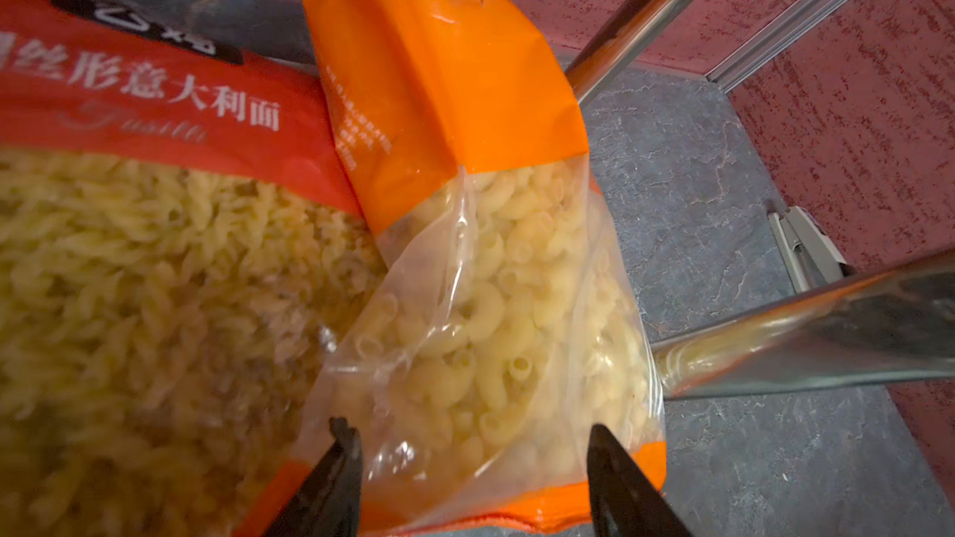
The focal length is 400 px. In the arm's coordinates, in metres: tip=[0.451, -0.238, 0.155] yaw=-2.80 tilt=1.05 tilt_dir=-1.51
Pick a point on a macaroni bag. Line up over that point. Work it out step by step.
Macaroni bag: at (492, 353)
Where the gripper would land: (433, 454)
Offset right in the image ~ 0.019 m
Offset up in the image ~ 0.027 m
Image right, in the arm's axes = (cos(yaw), sin(yaw)) = (cos(-2.80), sin(-2.80)) = (-0.942, -0.335)
Image up, in the arm's axes = (-sin(yaw), cos(yaw)) = (0.335, -0.942)
Move = offset right * image right + offset up * image up = 0.019 * (-0.942, -0.335) + 0.027 * (0.335, -0.942) = (-0.009, -0.032) m
New position = tip + move = (0.451, -0.238) + (-0.009, -0.032) = (0.442, -0.270) m
Length of the move = sqrt((-0.009)**2 + (-0.032)**2) = 0.033 m
Already lined up (within 0.02 m)? 0.033 >= 0.02, so no
